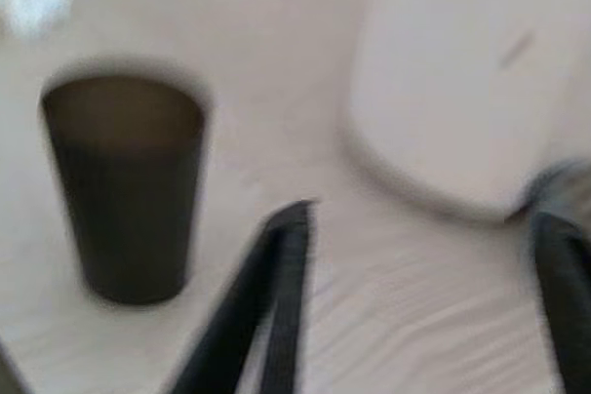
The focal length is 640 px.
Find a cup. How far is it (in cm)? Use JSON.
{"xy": [126, 185], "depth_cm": 30.9}
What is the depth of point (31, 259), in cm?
38.6
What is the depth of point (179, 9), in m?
0.681
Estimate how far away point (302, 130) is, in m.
0.548
